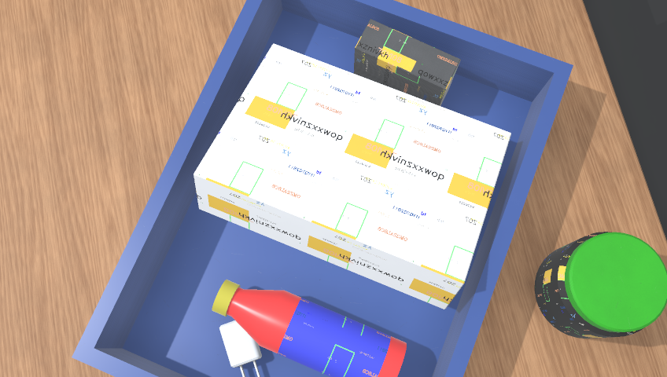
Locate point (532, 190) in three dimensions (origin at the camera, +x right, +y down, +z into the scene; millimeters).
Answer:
(194, 2, 645)

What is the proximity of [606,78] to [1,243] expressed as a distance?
622 millimetres

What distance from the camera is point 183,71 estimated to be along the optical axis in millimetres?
680

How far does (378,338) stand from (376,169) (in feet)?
0.48

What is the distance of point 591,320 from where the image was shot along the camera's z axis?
1.726 feet

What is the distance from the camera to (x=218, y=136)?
1.847ft

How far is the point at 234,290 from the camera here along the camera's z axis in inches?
22.66

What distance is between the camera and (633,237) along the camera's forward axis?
1.767 feet

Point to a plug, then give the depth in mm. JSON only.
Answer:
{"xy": [240, 345], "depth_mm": 591}

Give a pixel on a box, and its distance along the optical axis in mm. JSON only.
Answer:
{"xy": [355, 174], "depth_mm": 558}

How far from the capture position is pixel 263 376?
60.4 cm

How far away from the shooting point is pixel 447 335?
604mm

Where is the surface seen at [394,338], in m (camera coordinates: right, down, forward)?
(0.053, 0.131, 0.576)

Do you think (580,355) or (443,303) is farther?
(580,355)

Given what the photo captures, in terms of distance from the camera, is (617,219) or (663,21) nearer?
(617,219)

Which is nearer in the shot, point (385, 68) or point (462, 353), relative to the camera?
point (462, 353)

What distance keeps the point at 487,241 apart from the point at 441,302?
0.07 m

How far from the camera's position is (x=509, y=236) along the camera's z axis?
559 millimetres

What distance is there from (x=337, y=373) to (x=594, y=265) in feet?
0.75
